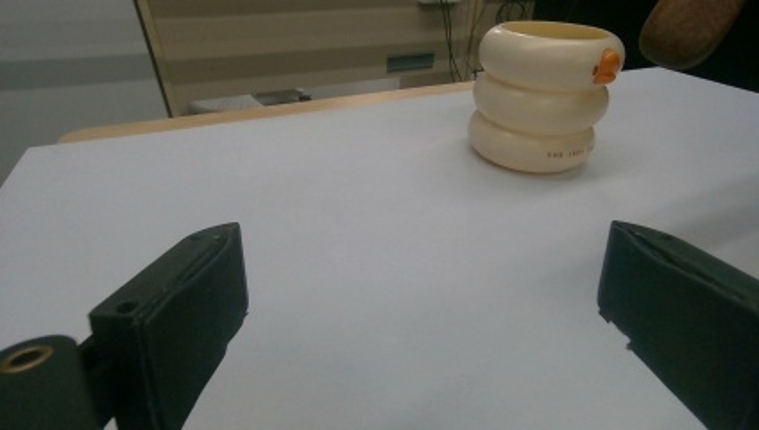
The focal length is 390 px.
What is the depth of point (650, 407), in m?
0.151
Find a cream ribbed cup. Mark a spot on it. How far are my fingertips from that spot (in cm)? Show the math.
Where the fingertips would meet: at (415, 237), depth ~ 11.2 cm
Cream ribbed cup: at (543, 97), depth ~ 27.2 cm
Ahead = object depth - fingertip depth = 27.2 - 11.2 = 16.0 cm
Right of the fingertips ~ 10.5 cm
Down from the fingertips ~ -8.9 cm
Distance = sqrt(ahead**2 + right**2 + down**2) = sqrt(16.0**2 + 10.5**2 + (-8.9)**2) = 21.1 cm
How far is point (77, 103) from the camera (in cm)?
113.1
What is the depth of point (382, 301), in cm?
19.3
